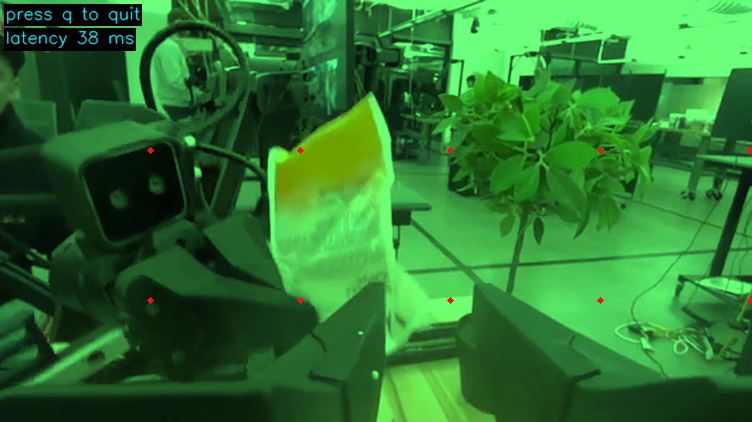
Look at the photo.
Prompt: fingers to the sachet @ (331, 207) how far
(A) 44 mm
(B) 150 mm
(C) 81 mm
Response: A

